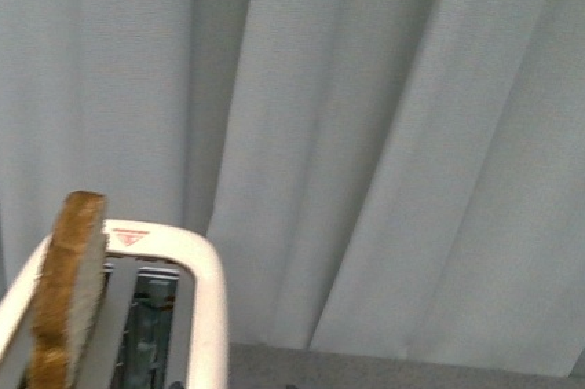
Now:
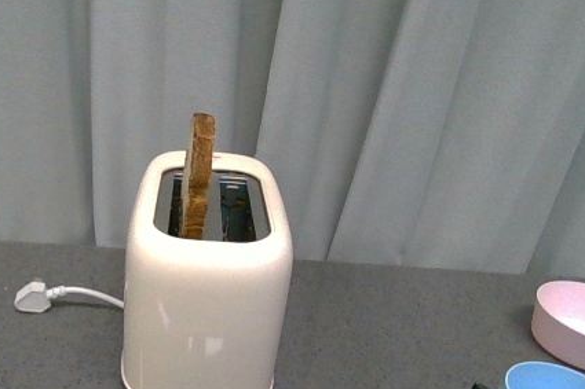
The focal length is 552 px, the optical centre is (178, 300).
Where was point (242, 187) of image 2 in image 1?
[173, 284]
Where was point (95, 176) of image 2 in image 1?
[2, 232]
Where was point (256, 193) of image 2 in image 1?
[187, 299]
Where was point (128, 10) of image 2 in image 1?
[32, 13]
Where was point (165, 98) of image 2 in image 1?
[89, 136]
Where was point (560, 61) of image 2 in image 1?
out of view
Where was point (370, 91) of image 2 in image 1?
[374, 137]
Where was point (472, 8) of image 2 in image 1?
[527, 29]
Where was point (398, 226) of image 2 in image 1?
[404, 313]
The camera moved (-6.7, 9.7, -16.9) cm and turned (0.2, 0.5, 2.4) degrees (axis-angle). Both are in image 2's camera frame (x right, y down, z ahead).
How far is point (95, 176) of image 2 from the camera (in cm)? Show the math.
Match in image 1: (2, 232)
Lens distortion: small
Corrected for the turn = (2, 232) rotated by (-0.2, -0.5, -2.4) degrees = (-6, 241)
Shift in x = -6 - 95 = -101 px
Pixels from centre = -6 - 178 = -184 px
Depth = (focal length * move right - pixels from centre * move ahead) / shift = (552 * (-6.7) - (-184) * (-16.9)) / (-101) = (-3698.4 - 3109.6) / (-101) = -6808 / (-101) = 67.4 cm
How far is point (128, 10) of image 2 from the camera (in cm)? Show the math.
Match in image 1: (32, 13)
Lens distortion: small
Corrected for the turn = (32, 13) rotated by (-0.2, -0.5, -2.4) degrees = (15, 21)
Shift in x = 15 - 128 = -113 px
Pixels from centre = 15 - 178 = -163 px
Depth = (focal length * move right - pixels from centre * move ahead) / shift = (552 * (-6.7) - (-163) * (-16.9)) / (-113) = (-3698.4 - 2754.7) / (-113) = -6453.1 / (-113) = 57.1 cm
